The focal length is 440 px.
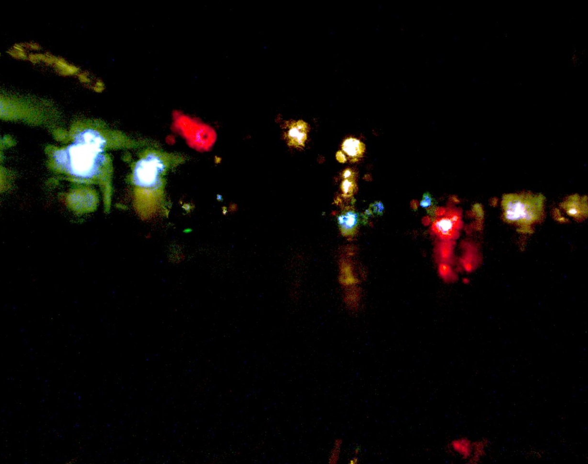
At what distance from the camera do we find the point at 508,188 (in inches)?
1196

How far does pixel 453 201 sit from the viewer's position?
3636 cm

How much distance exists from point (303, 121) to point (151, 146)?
34.6 m

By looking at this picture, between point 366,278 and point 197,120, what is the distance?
31.4 meters

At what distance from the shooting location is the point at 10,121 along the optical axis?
9.34m

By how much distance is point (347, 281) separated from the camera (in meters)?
10.5

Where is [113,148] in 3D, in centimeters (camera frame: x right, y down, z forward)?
(-512, -238, 1316)

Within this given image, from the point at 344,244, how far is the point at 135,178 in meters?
10.3

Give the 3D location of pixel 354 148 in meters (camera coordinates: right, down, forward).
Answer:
(6.99, -9.35, 48.67)

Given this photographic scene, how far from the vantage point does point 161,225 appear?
58.7 ft

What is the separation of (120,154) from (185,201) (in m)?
41.7

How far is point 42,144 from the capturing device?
438 inches

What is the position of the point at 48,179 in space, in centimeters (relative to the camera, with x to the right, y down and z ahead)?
(-592, -129, 1136)

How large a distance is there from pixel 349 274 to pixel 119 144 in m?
7.20

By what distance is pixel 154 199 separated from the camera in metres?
17.2

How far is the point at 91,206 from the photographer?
43.3 ft

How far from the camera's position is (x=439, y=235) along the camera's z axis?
2503 cm
